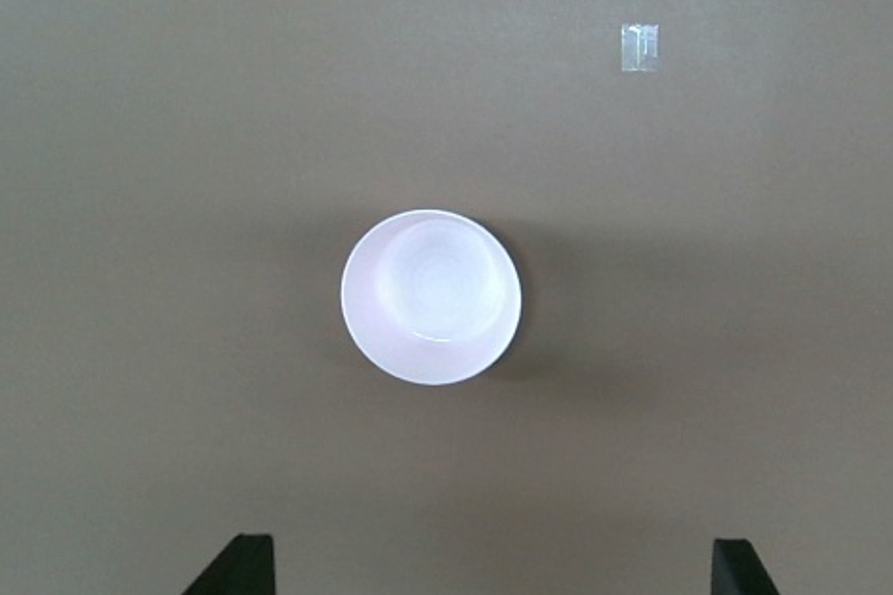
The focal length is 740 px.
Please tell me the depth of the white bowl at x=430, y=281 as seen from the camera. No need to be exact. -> 533 mm
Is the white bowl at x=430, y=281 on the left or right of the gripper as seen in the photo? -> left
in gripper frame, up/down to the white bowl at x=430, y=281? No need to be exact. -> up 23 mm
